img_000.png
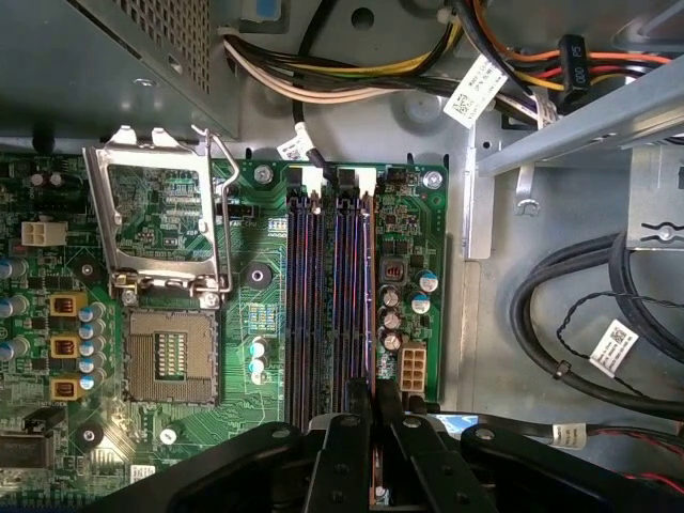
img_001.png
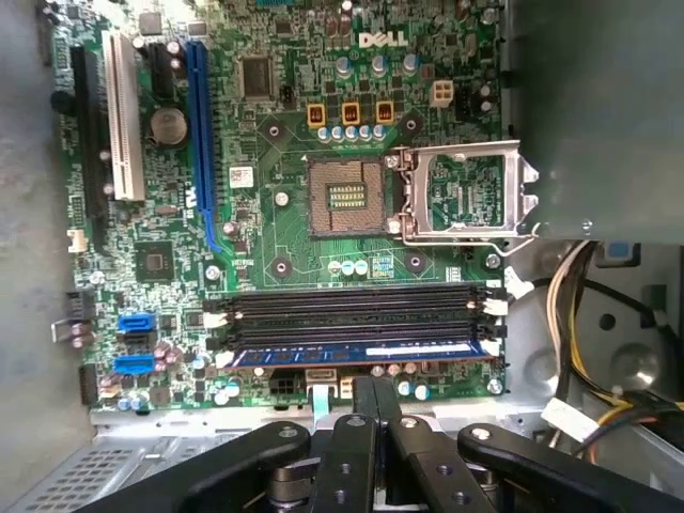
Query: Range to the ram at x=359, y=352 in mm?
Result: 223
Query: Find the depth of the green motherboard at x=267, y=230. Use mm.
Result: 235
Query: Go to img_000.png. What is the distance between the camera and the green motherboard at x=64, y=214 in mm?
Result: 180
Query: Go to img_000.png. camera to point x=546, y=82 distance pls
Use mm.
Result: 151
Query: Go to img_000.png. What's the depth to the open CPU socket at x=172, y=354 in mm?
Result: 184
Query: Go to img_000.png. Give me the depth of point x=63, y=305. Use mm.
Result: 177
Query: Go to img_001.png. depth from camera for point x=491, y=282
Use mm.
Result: 235
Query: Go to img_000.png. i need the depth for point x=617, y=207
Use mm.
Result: 192
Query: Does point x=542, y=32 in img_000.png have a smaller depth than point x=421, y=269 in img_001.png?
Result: yes
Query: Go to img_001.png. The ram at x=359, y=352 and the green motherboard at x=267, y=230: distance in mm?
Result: 83
